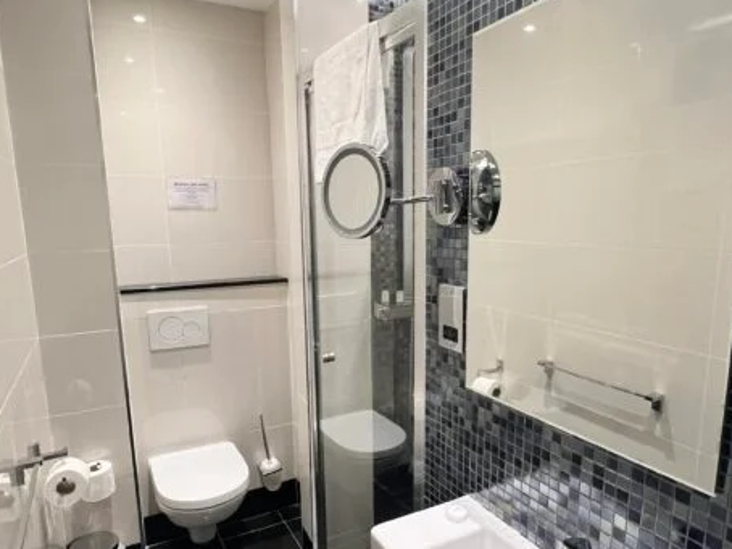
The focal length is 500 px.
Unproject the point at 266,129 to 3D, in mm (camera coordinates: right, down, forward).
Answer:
(-475, -679, 2461)

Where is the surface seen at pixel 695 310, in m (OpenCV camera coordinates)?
(0.52, 0.06, 0.79)

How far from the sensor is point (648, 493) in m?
0.86

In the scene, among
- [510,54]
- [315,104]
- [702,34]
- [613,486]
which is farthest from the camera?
[315,104]

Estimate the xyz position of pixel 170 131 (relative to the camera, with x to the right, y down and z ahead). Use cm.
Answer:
(-87, -62, 227)

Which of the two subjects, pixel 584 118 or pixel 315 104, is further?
pixel 315 104

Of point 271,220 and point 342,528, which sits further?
point 271,220

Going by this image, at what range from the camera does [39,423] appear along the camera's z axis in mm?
1631

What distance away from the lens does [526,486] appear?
44.0 inches

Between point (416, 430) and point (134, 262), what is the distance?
1.49m

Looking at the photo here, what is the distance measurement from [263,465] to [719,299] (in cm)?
215

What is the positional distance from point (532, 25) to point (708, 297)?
65cm

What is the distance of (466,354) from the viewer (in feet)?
4.17

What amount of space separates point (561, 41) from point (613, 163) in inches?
10.9

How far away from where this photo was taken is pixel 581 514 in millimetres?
989

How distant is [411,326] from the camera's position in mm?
1553

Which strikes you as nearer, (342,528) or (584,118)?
(584,118)

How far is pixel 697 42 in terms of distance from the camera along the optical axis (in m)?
0.79

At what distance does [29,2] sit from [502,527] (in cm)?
220

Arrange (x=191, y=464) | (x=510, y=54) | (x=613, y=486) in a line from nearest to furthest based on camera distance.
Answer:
(x=613, y=486) < (x=510, y=54) < (x=191, y=464)

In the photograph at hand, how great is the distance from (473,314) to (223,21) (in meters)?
1.88

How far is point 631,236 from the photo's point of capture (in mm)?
895

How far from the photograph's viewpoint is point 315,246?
6.52 ft
